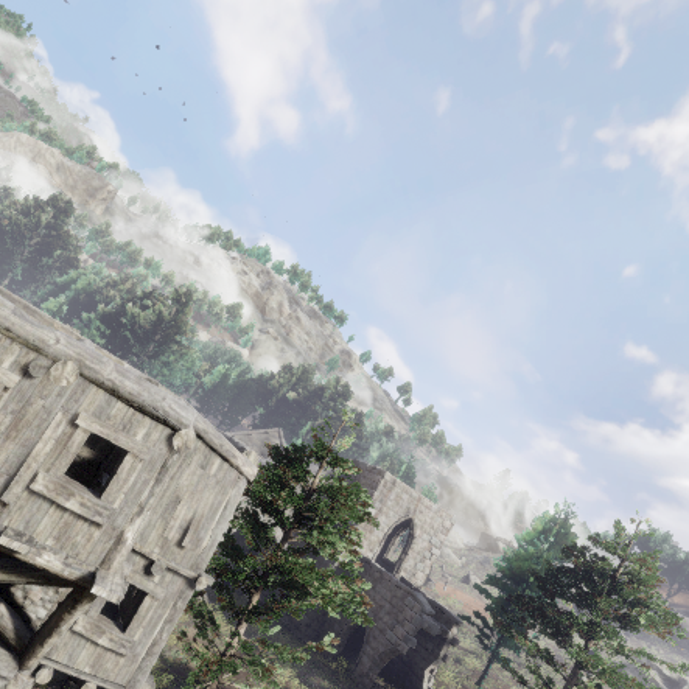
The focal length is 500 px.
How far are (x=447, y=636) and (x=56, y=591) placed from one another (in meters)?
19.7

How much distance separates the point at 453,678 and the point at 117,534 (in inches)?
1014

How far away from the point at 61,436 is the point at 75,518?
4.53 ft

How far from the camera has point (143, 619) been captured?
10.1 metres

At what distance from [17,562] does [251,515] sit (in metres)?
8.62

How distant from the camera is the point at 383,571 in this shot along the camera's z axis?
24.5 m

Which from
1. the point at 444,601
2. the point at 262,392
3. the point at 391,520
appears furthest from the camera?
the point at 262,392

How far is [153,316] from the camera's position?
168 ft

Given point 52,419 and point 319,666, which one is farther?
point 319,666

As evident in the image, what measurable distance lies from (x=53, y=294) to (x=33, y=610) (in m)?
63.4

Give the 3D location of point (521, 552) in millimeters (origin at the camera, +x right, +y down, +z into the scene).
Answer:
(9932, 11959, 28306)

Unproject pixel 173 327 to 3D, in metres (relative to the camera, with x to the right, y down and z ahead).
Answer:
(-17.29, -1.51, 48.82)

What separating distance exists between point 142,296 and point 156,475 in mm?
47283

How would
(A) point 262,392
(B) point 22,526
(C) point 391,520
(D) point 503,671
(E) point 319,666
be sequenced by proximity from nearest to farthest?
(B) point 22,526 < (E) point 319,666 < (C) point 391,520 < (D) point 503,671 < (A) point 262,392

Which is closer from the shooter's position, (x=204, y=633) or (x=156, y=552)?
(x=156, y=552)

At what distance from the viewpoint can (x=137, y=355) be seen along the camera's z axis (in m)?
50.0

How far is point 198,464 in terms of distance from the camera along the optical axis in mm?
10930

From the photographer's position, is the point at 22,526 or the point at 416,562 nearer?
the point at 22,526

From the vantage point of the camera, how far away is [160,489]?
835 cm

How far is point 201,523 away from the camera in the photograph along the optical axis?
425 inches

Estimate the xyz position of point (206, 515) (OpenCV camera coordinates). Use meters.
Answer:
(-3.20, 3.95, 10.91)

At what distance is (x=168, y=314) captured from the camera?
164 feet

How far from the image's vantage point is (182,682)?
1632cm
